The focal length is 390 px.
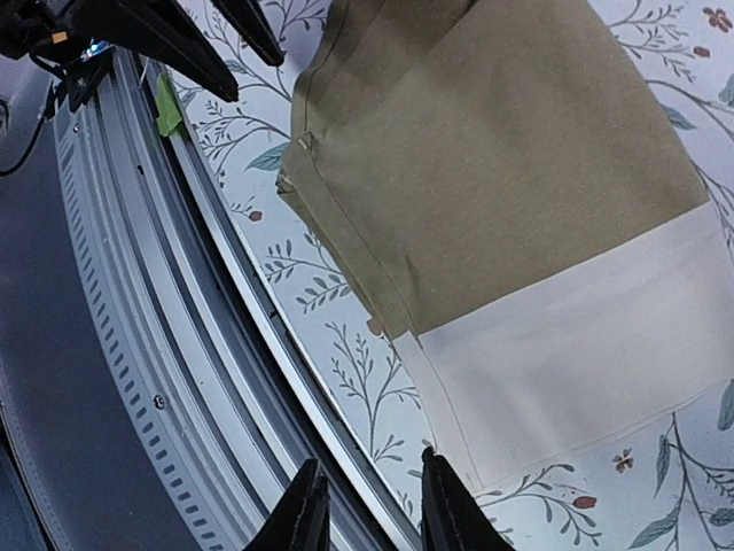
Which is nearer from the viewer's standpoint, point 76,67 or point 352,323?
point 352,323

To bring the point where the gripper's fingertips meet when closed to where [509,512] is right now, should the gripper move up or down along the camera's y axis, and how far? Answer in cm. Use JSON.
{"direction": "down", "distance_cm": 5.7}

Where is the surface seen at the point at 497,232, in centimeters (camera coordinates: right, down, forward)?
(5.1, -1.6, 15.0)

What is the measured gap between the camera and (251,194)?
0.20 metres

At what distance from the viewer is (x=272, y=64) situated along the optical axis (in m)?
0.14

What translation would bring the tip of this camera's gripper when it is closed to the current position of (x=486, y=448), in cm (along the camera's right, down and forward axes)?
(5.0, 2.4, 6.0)

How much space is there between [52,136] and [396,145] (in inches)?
16.19

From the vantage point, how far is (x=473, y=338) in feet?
0.51

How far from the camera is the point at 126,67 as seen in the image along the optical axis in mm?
274

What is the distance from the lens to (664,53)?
126mm

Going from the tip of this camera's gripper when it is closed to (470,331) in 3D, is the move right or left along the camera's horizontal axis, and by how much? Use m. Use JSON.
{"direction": "right", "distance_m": 0.040}

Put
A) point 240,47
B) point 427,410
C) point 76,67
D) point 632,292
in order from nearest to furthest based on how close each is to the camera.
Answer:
point 632,292
point 427,410
point 240,47
point 76,67

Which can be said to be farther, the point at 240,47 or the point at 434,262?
the point at 240,47

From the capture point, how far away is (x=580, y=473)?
0.453 feet

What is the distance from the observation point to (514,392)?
0.15m

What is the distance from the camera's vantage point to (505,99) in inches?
5.86

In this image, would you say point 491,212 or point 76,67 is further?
point 76,67

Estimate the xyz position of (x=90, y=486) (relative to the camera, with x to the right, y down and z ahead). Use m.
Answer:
(-0.277, 0.211, 0.280)

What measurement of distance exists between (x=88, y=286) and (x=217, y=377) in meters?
0.16

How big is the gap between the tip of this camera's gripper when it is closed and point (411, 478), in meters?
0.09

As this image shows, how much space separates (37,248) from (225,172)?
0.30 m

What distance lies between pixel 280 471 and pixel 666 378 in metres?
0.20

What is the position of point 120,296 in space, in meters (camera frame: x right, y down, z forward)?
(-0.181, 0.017, 0.246)

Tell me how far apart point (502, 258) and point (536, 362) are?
0.145ft

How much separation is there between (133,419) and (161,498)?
6.4 centimetres

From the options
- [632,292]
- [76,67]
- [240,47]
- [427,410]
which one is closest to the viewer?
[632,292]

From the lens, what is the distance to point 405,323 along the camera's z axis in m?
0.16
